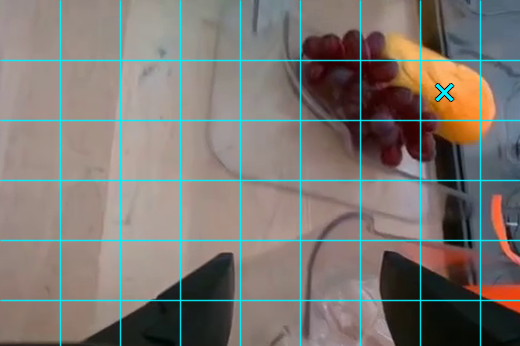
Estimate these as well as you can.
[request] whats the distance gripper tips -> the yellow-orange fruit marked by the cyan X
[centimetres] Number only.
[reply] 24.9
